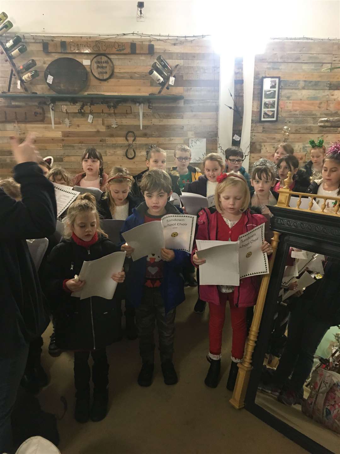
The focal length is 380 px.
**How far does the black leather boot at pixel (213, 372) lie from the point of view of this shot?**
Looks like 7.1 feet.

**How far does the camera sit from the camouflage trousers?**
The camouflage trousers sits about 7.1 feet away.

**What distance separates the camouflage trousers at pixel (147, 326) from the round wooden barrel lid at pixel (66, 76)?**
Looks like 11.0 feet.

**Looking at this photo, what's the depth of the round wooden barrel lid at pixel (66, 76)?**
Its depth is about 14.3 feet.

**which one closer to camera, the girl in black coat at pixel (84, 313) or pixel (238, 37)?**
The girl in black coat at pixel (84, 313) is closest.

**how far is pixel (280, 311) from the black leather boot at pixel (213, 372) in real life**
That's roughly 1.9 feet.

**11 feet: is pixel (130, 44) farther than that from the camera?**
yes

